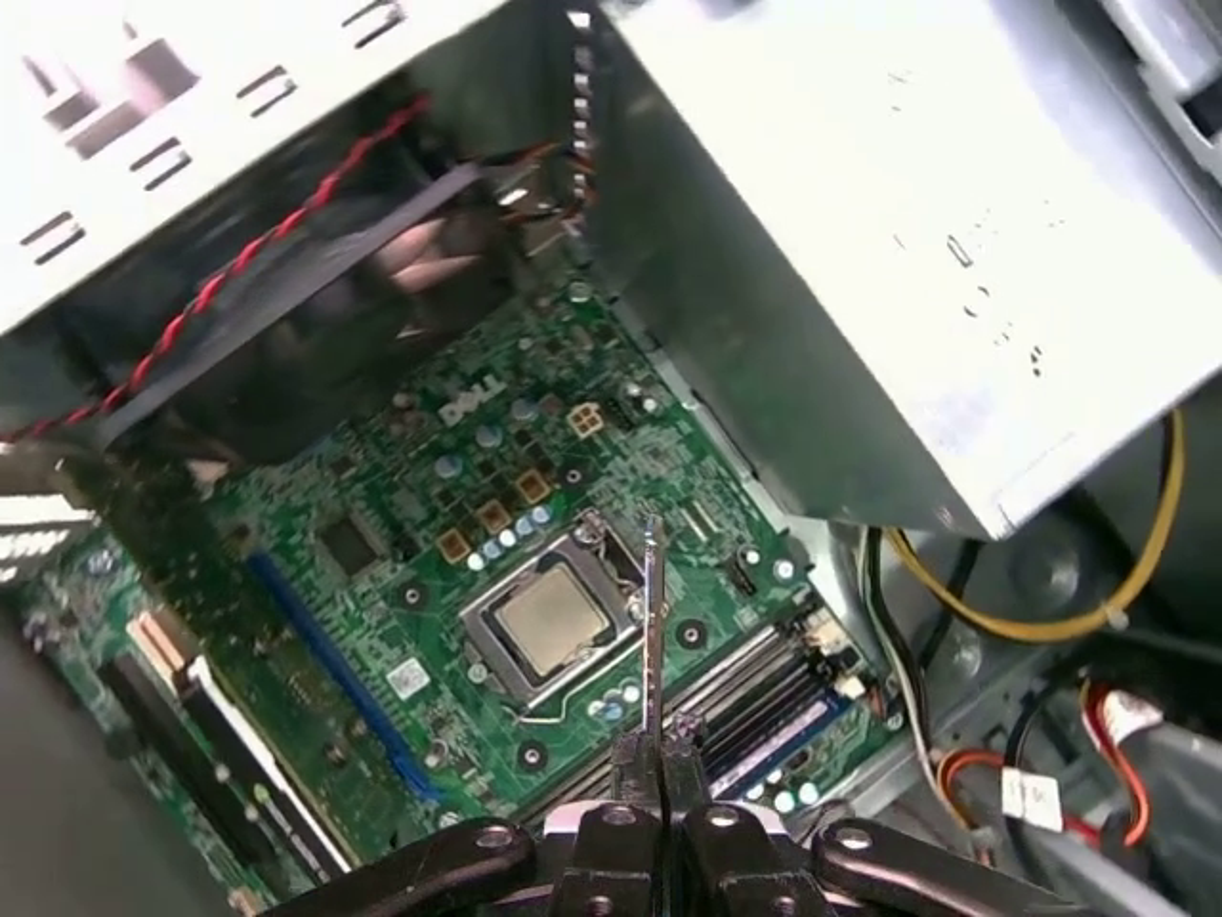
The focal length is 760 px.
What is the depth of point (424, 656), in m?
0.284
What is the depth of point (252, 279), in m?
0.143
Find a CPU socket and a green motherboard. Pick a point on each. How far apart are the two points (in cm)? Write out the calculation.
CPU socket: at (554, 619), depth ≈ 28.1 cm
Green motherboard: at (409, 597), depth ≈ 28.3 cm
Difference across the image ≈ 5.5 cm
Depth difference = 28.3 - 28.1 = 0.2 cm
Straight-line distance = √(difference across the image² + depth difference²) = √(5.5² + 0.2²) = 5.5 cm
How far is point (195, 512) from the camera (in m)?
0.262
